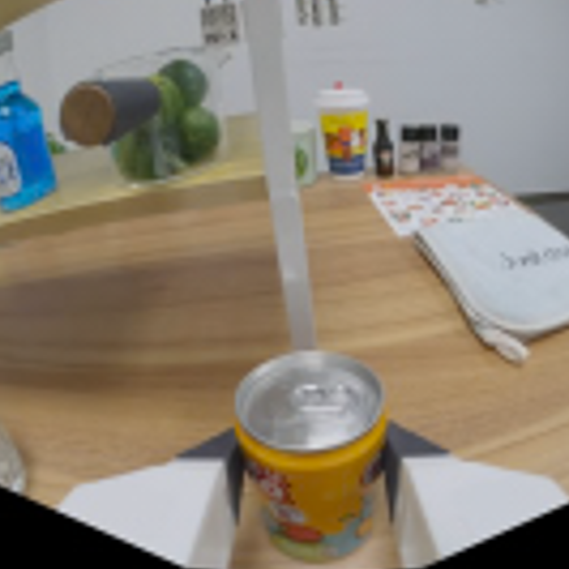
Estimate the real-world distance between the spot at [421, 160] and the spot at [459, 203]. Answer in a sentence.
Answer:
I'd say 136 millimeters.
Camera-wise, the spot at [558, 207] or the spot at [459, 203], which is closer? Answer in a sentence.
Answer:
That's the spot at [459, 203].
Tell me the distance from the camera to the spot at [511, 160]. Answer in a sentence.
Answer:
It's 1960 millimeters away.
The spot at [511, 164] vs the spot at [186, 126], which is nearer the lens? Answer in a sentence.
Answer:
The spot at [186, 126] is nearer the lens.
The spot at [421, 160] vs the spot at [130, 83], which is nearer the lens? Tell me briefly.
Answer:
The spot at [130, 83], by the look of it.
